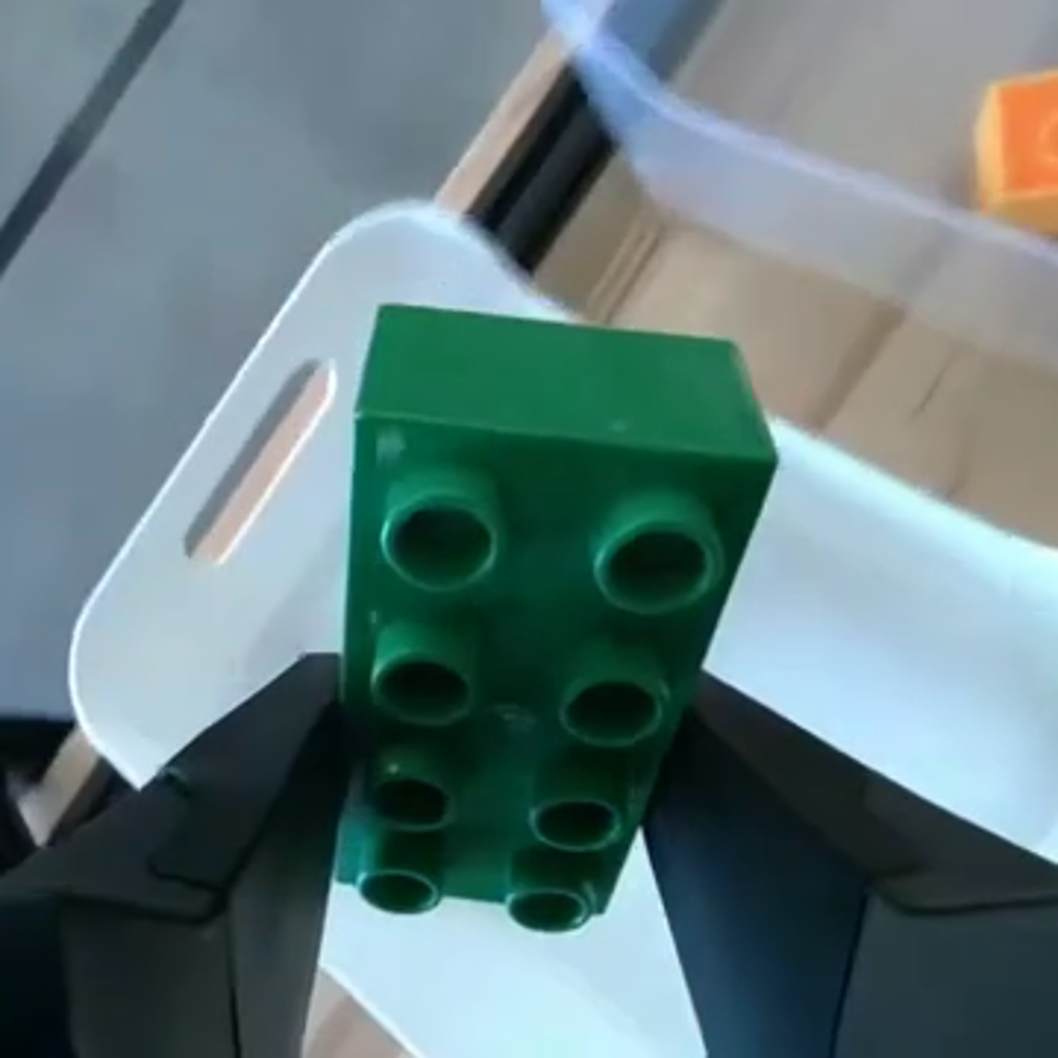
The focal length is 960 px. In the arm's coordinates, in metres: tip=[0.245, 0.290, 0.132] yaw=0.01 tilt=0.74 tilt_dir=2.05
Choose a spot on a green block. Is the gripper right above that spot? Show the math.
Green block: at (542, 642)
Spot straight below the gripper: (494, 703)
Gap right in the image ≈ 0.013 m
Gap up in the image ≈ 0.002 m
Image right, in the arm's axes = (cos(yaw), sin(yaw)) = (cos(0.01), sin(0.01)) = (1.000, 0.010)
Image up, in the arm's axes = (-sin(yaw), cos(yaw)) = (-0.010, 1.000)
Move = gap right × image right + gap up × image up = 0.013 × (1.000, 0.010) + 0.002 × (-0.010, 1.000) = (0.013, 0.002) m
Goal = tip + move = (0.245, 0.290) + (0.013, 0.002) = (0.258, 0.292) m
Distance to move = √(0.013² + 0.002²) = 0.013 m
Lined up (within 0.02 m)? 0.013 < 0.02, so yes
